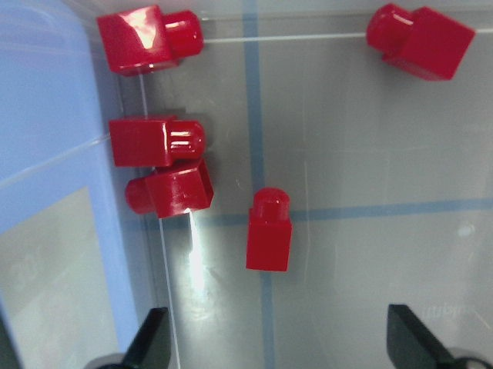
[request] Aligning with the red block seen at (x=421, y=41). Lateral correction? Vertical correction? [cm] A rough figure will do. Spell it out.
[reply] nine centimetres right / fourteen centimetres up
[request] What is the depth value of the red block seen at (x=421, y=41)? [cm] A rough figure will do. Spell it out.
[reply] twenty-one centimetres
